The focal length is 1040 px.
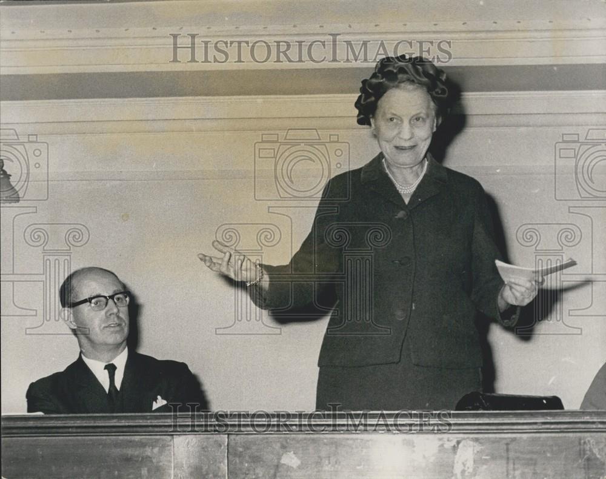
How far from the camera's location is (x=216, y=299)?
5020 mm

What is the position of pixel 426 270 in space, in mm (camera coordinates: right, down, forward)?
(561, 141, 4727)

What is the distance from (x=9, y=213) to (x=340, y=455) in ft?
6.99

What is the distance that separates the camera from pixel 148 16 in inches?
186

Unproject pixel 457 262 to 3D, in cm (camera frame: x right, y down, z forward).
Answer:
(70, 11, 472)

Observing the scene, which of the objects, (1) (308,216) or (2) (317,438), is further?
(1) (308,216)

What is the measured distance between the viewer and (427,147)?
4781 millimetres

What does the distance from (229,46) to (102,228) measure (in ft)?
3.58

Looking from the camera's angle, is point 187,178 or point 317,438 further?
point 187,178

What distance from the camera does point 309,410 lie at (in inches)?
192

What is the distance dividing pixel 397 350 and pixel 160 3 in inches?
73.3

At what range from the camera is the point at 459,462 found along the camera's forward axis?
3986mm

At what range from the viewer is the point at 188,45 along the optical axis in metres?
4.80

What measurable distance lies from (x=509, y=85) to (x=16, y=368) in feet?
8.92

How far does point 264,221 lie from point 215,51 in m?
0.82

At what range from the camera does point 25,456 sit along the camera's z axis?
4.08 meters

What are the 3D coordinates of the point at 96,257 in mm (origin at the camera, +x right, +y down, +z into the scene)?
(-998, 86, 5047)

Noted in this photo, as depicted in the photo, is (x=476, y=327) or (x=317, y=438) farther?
(x=476, y=327)

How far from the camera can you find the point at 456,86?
4.95 metres

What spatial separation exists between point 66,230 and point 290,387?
132 centimetres

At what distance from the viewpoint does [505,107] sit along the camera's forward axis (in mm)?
5020
